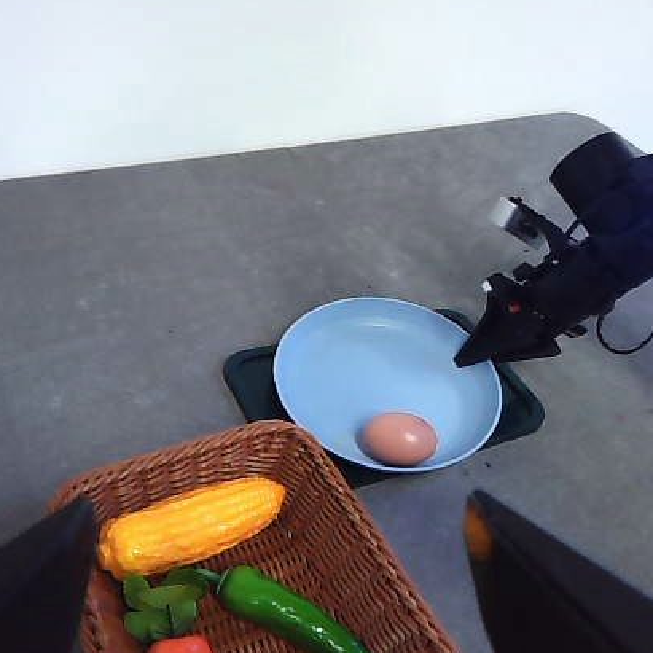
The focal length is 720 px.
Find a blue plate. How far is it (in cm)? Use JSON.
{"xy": [360, 359], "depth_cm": 69.4}
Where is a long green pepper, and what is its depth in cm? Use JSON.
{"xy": [250, 594], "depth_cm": 46.1}
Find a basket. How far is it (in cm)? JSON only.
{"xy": [325, 550], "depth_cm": 50.8}
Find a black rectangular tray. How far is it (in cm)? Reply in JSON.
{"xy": [247, 367], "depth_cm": 66.5}
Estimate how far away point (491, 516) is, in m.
0.12
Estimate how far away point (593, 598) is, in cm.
8.8
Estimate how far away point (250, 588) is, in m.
0.46
